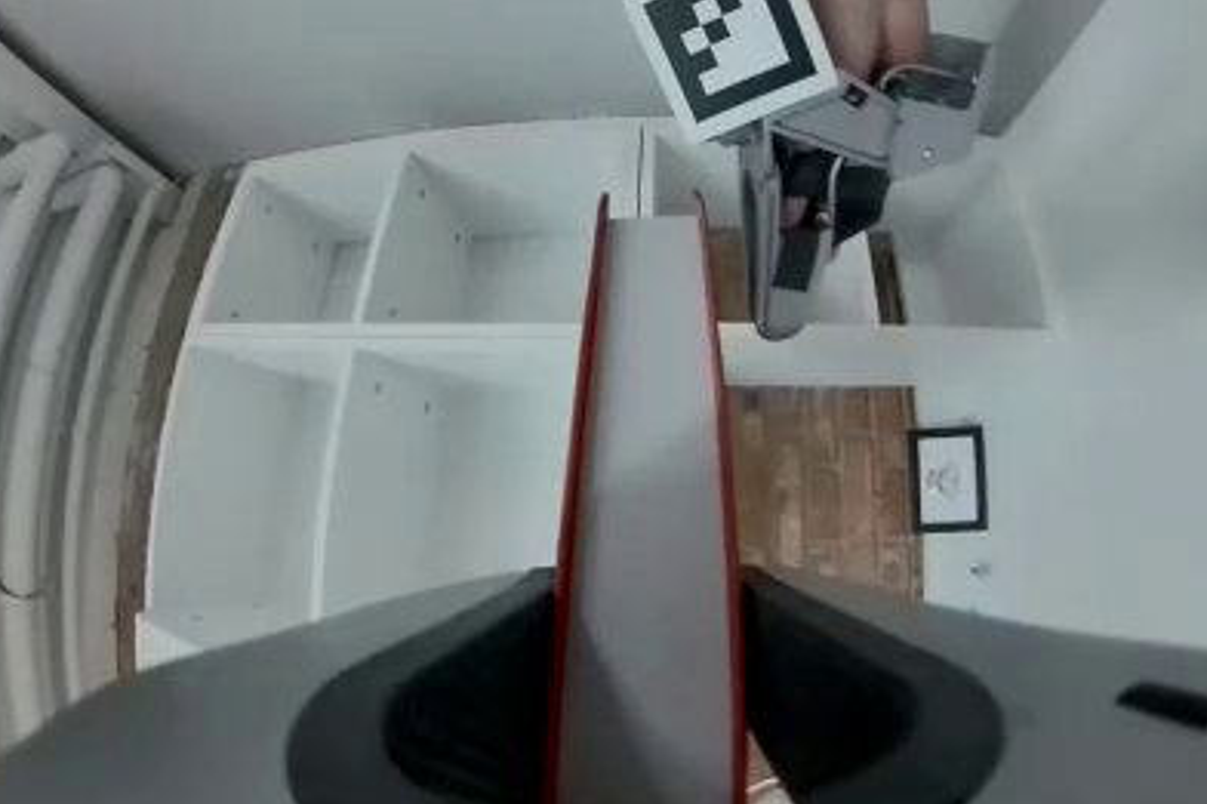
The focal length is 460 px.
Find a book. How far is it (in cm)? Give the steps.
Pixel: (651, 568)
Endpoints: (562, 531), (737, 537)
Size in the image = √((737 − 562)² + (537 − 531)²) = 175 px
True size ≈ 3.8 cm
Depth = focal length × true size ÷ size in the image = 460 × 3.8 ÷ 175 = 10.0 cm
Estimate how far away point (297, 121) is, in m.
0.929
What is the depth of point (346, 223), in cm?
76.1
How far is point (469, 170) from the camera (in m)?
0.632
